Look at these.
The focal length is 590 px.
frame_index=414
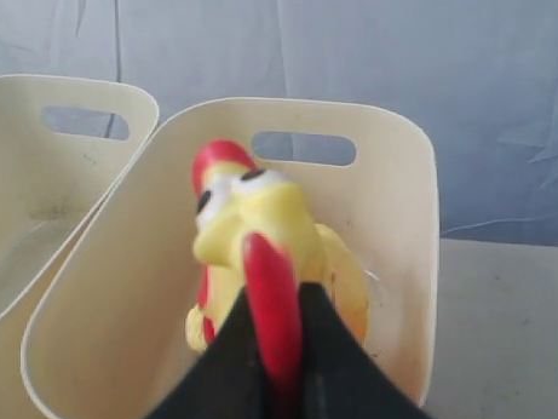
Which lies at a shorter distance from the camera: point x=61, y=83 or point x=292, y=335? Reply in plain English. Of point x=61, y=83 and point x=292, y=335, the one in front from the camera's view is point x=292, y=335.
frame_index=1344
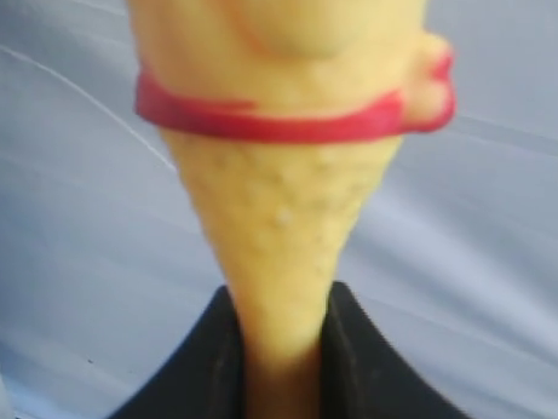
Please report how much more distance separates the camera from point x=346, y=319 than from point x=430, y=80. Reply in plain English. From the viewpoint, point x=346, y=319 is farther than point x=430, y=80 by approximately 1.0 inches.
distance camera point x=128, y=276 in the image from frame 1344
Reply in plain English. The distance from the camera to point x=128, y=276 in the image from frame 1344 is 35.4 inches.
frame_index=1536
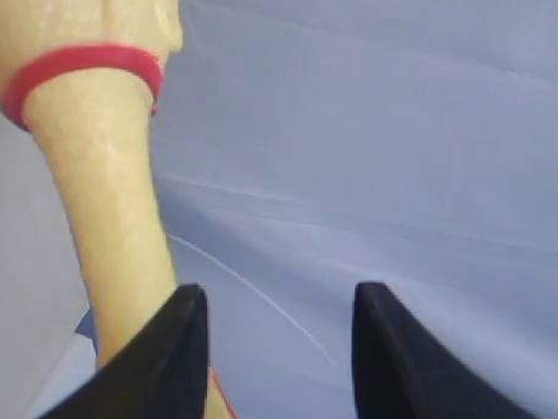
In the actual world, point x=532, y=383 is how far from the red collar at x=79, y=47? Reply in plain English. The real-world distance between point x=532, y=383 and the red collar at x=79, y=47 is approximately 25.7 inches.
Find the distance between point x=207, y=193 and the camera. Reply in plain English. In camera coordinates, point x=207, y=193 has a depth of 26.4 inches.
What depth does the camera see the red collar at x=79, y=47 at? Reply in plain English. The distance from the camera to the red collar at x=79, y=47 is 7.0 inches.
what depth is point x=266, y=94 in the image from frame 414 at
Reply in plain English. The distance between the lens and point x=266, y=94 in the image from frame 414 is 23.7 inches.
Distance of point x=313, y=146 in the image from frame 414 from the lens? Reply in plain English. The depth of point x=313, y=146 in the image from frame 414 is 23.0 inches.
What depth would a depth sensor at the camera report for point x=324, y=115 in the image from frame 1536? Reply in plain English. Point x=324, y=115 in the image from frame 1536 sits 21.5 inches from the camera.
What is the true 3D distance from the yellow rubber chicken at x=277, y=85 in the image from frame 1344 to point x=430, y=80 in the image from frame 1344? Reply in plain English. From the yellow rubber chicken at x=277, y=85 in the image from frame 1344 to point x=430, y=80 in the image from frame 1344 it is 0.8 inches.
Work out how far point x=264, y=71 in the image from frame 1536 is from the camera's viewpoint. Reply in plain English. The picture puts point x=264, y=71 in the image from frame 1536 at a depth of 21.2 inches.
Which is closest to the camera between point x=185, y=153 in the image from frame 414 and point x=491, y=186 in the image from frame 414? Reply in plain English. Of the two, point x=185, y=153 in the image from frame 414 and point x=491, y=186 in the image from frame 414, the one nearest the camera is point x=185, y=153 in the image from frame 414.
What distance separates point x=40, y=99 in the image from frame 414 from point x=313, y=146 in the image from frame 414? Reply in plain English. Measured point to point, point x=40, y=99 in the image from frame 414 and point x=313, y=146 in the image from frame 414 are 9.9 inches apart.
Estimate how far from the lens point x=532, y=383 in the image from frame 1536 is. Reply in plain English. Point x=532, y=383 in the image from frame 1536 is at a depth of 26.8 inches.
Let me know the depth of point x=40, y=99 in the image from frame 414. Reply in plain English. Seen from the camera, point x=40, y=99 in the image from frame 414 lies at a depth of 18.4 inches.
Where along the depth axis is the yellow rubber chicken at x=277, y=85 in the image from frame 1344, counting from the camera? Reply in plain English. The yellow rubber chicken at x=277, y=85 in the image from frame 1344 appears at a camera distance of 2.6 inches.
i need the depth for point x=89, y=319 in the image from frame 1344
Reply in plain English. Measured from the camera, point x=89, y=319 in the image from frame 1344 is 41.5 inches away.
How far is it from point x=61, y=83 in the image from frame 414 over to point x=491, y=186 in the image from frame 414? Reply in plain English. Taking depth into account, point x=61, y=83 in the image from frame 414 and point x=491, y=186 in the image from frame 414 are 17.0 inches apart.
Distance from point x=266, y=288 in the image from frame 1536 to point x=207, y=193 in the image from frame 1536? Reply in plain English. The direct distance between point x=207, y=193 in the image from frame 1536 and point x=266, y=288 in the image from frame 1536 works out to 5.9 inches.
